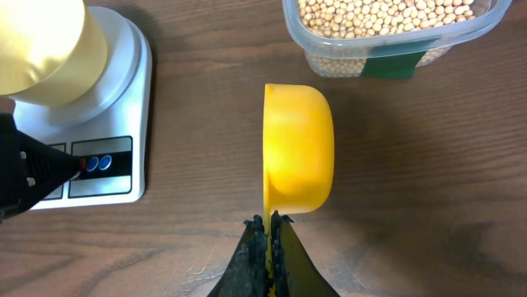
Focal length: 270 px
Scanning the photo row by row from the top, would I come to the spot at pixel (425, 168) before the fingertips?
Yes.
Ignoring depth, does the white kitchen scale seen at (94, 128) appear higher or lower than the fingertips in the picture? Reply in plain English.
In the picture, the white kitchen scale seen at (94, 128) appears higher than the fingertips.
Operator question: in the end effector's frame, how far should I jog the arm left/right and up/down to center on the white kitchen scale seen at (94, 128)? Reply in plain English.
In the gripper's frame, pointing the fingers straight at the white kitchen scale seen at (94, 128) calls for a shift of 16.8 cm to the left and 2.2 cm down.
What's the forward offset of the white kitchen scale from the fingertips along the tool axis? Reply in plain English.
Along the gripper's pointing direction, the white kitchen scale lies ahead of the fingertips by 17.6 cm.
